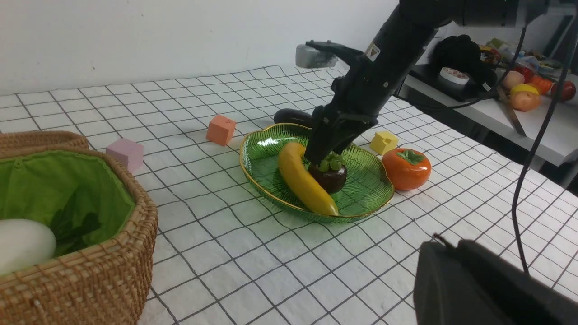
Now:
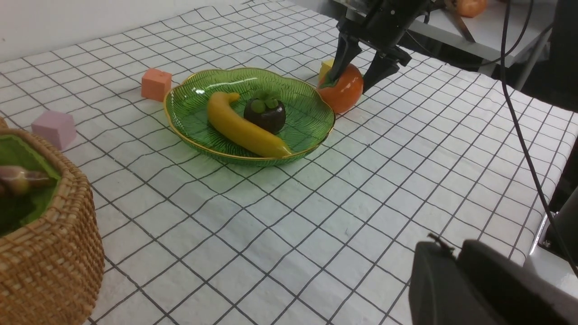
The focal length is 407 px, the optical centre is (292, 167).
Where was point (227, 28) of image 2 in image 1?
[290, 87]
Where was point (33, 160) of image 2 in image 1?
[112, 184]
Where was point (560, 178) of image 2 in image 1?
out of view
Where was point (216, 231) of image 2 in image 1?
[255, 279]
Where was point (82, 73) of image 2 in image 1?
[156, 108]
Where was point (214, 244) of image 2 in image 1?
[251, 292]
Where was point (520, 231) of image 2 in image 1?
out of view
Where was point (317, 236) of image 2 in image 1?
[353, 304]
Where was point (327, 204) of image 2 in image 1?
[366, 272]
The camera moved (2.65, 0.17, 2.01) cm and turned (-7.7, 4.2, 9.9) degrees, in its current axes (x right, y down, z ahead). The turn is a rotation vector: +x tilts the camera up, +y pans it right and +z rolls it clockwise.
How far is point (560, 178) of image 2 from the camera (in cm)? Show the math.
In image 1: out of view, so can't triangulate
Depth ≈ 67.9 cm
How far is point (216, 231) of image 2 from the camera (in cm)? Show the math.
In image 1: (255, 279)
Lens distortion: small
Corrected for the turn = (255, 279) rotated by (7.7, -4.2, -9.9) degrees = (241, 230)
Shift in x = 241 − 216 = 25 px
Pixels from centre = 241 − 292 = -51 px
Depth = (focal length × move right − pixels from centre × move ahead) / shift = (407 × 2.65 − (-51) × 2.01) / 25 = (1078.55 − (-102.51)) / 25 = 1181.06 / 25 = 47.2 cm
